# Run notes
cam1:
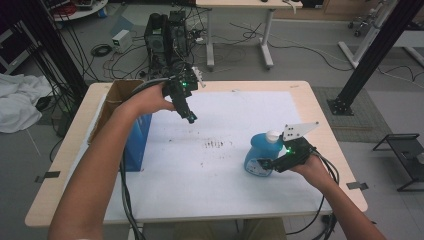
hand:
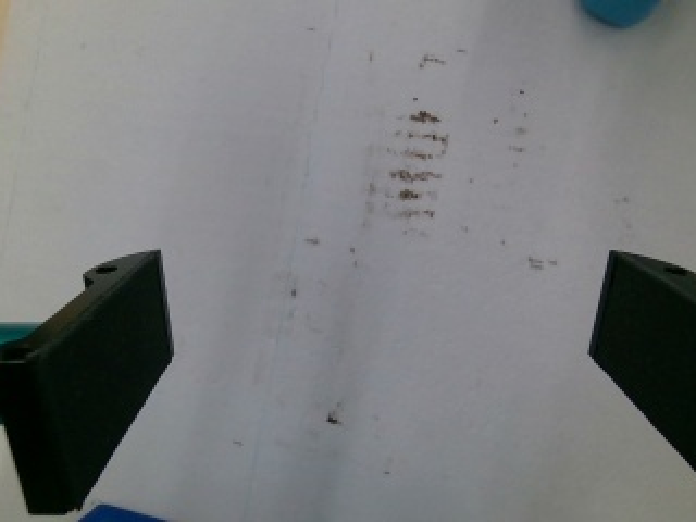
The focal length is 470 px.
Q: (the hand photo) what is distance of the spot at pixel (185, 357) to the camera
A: 0.275 metres
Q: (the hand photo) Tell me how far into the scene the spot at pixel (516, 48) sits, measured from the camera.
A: 0.265 metres
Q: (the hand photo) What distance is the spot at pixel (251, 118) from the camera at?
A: 0.275 metres
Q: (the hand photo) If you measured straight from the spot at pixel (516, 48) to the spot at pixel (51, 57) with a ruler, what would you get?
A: 0.277 metres
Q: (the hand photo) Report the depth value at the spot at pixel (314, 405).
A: 0.270 metres
